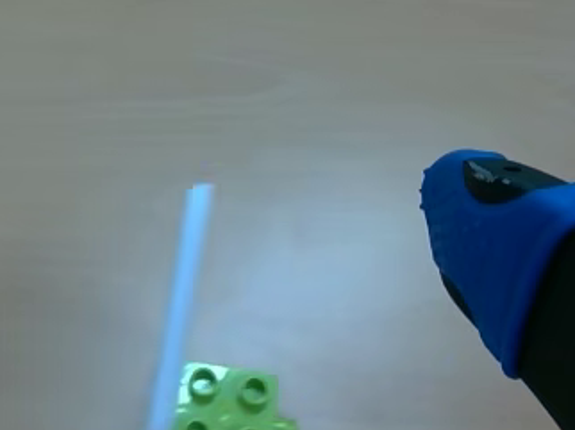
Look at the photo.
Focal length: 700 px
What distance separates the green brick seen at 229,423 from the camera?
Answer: About 0.234 metres.
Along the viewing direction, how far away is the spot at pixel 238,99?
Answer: About 0.330 metres.
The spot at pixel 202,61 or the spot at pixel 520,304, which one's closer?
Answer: The spot at pixel 520,304.
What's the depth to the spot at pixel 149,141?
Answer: About 0.308 metres.
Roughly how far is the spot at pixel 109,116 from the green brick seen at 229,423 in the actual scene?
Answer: About 0.150 metres.
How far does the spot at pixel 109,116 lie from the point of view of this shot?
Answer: About 0.312 metres.
